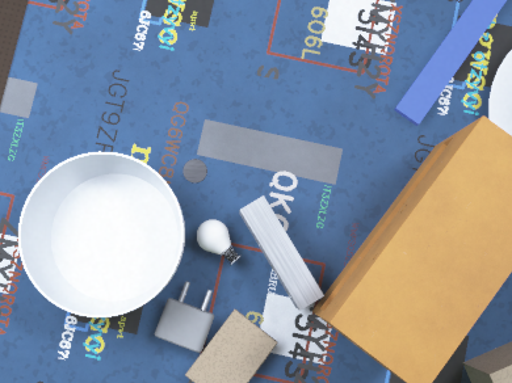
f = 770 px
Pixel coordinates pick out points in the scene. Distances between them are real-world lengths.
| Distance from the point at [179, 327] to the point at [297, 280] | 10.1 cm |
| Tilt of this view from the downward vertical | 6° |
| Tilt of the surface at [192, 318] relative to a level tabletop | 1° |
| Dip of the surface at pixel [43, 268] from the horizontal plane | 82° |
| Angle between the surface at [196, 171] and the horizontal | 0° |
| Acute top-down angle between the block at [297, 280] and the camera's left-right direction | 59° |
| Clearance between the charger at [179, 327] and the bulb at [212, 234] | 2.5 cm |
